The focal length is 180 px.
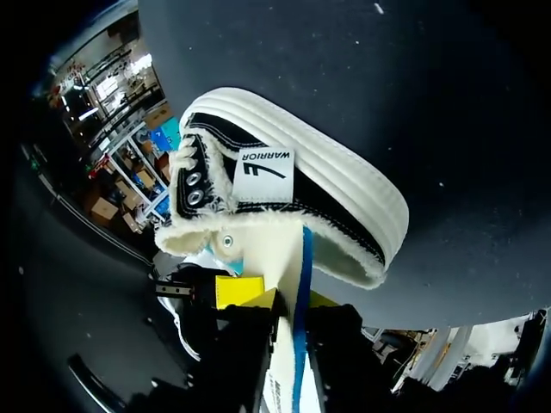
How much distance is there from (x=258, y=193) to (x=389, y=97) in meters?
0.084

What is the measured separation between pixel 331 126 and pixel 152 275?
4103 mm

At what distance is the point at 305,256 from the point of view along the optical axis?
9.1 cm

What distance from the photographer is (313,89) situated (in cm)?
8.7

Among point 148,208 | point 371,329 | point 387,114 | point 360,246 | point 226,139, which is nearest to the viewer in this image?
point 387,114

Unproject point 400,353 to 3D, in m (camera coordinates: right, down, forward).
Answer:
(1.408, 1.661, 1.443)

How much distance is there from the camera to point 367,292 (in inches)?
9.86

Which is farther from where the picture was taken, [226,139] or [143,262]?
[143,262]

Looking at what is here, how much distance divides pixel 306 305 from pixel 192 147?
14.2 cm

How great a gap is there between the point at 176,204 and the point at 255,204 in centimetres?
5.2

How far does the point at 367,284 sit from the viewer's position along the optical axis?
11.0 cm

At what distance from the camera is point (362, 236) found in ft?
0.302

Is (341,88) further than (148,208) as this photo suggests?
No

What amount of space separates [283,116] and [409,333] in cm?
249.7

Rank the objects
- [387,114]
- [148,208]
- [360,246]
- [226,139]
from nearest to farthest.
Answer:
1. [387,114]
2. [360,246]
3. [226,139]
4. [148,208]

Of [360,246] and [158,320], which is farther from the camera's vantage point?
[158,320]

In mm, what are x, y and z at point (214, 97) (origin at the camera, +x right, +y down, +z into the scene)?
(-64, -108, 124)

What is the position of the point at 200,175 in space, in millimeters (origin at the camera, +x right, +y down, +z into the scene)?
(-58, -29, 108)

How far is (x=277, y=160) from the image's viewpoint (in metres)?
0.097

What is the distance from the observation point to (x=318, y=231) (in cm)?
9.4

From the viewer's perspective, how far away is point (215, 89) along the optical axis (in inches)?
5.89

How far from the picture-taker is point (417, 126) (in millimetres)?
61

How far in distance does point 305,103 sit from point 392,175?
0.234 feet
